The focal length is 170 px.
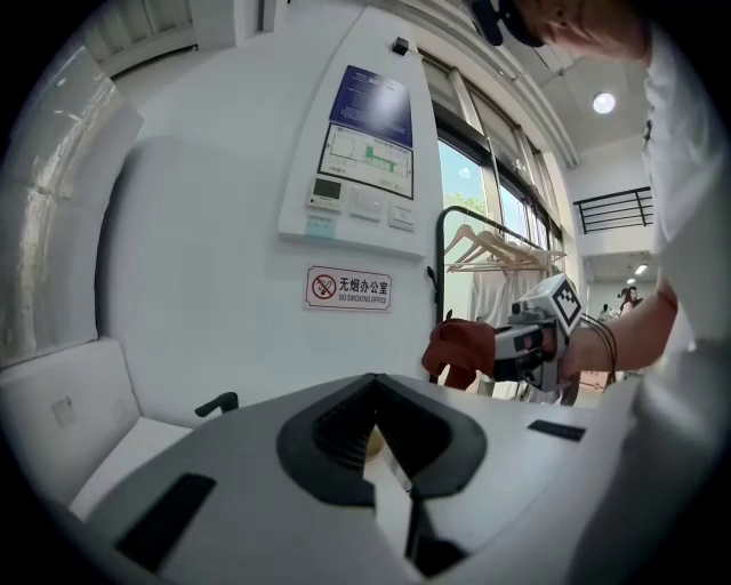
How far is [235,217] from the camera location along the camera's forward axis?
36.5 cm

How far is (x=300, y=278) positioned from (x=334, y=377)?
29.4cm

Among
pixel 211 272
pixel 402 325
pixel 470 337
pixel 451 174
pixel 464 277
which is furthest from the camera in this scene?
pixel 451 174

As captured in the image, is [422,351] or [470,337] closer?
[470,337]

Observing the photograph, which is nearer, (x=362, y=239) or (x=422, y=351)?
(x=362, y=239)

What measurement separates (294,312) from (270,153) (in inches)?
18.58

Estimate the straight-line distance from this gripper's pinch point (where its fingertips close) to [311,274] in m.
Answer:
0.383

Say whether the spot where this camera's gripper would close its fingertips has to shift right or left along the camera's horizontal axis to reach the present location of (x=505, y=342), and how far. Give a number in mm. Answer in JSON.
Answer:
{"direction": "right", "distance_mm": 174}

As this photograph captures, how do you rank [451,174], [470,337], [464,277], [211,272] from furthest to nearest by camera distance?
[451,174], [464,277], [211,272], [470,337]

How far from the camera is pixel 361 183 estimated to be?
0.438 metres

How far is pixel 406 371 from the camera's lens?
547 millimetres

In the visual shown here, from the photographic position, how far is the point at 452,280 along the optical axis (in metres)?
0.839

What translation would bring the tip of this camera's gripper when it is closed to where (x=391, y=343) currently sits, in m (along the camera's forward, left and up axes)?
(0.418, -0.060, -0.109)

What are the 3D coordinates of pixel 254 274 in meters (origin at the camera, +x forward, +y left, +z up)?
(0.388, 0.292, 0.043)

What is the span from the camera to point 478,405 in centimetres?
5.9

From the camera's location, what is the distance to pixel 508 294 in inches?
24.40

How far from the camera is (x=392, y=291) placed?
1.734 feet

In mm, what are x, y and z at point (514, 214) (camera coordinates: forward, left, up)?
(1420, -1530, 820)

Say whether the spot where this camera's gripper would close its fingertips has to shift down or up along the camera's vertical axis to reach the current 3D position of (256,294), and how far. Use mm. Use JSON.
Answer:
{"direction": "up", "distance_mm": 47}

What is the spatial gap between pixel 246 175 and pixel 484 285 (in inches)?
40.82

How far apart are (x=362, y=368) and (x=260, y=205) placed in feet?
1.788

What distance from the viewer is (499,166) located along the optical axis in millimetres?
1218

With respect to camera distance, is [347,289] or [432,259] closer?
[347,289]

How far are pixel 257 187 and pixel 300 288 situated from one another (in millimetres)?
307

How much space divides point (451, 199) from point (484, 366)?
1.263 metres

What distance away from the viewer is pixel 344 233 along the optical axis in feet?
1.394

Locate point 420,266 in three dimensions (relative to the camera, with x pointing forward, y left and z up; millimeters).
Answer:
(551, -168, 82)
